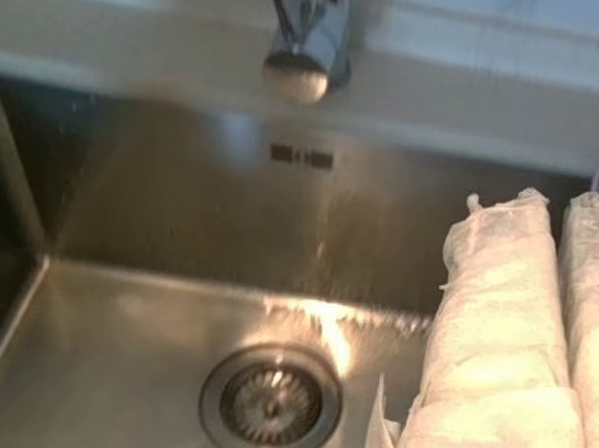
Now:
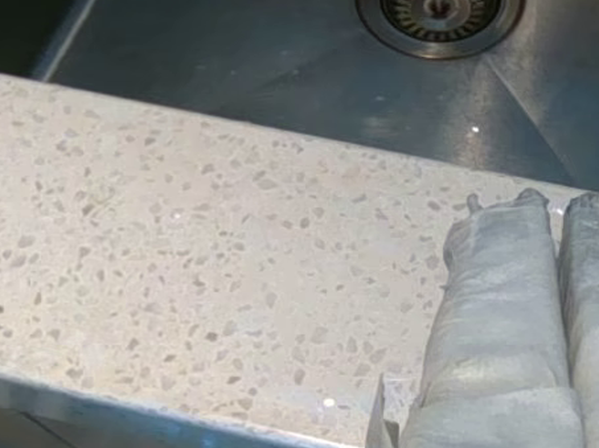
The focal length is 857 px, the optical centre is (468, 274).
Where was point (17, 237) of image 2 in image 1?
out of view
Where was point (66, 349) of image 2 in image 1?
out of view
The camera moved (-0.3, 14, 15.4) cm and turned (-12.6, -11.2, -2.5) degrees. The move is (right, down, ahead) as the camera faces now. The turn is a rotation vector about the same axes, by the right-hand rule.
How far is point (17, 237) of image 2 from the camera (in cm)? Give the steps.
Same point in image 1: out of view, so can't triangulate
Depth ~ 25.9 cm
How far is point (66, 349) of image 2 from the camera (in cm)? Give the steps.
Same point in image 1: out of view, so can't triangulate
Depth ~ 24.2 cm
